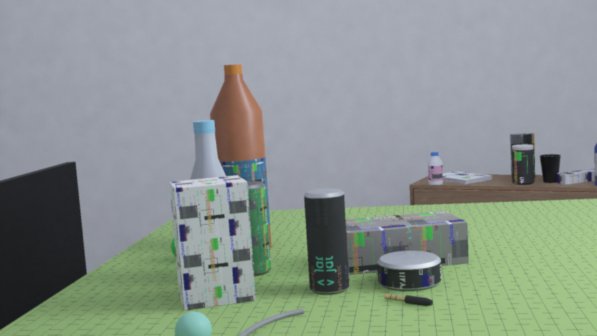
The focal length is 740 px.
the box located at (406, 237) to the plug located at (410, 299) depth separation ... 156 mm
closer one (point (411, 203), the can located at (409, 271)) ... the can located at (409, 271)
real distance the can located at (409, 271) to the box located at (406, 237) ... 113 mm
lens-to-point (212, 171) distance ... 1039 mm
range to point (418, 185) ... 2897 mm
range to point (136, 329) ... 880 mm
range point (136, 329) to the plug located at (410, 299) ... 332 mm
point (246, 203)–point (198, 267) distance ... 101 mm
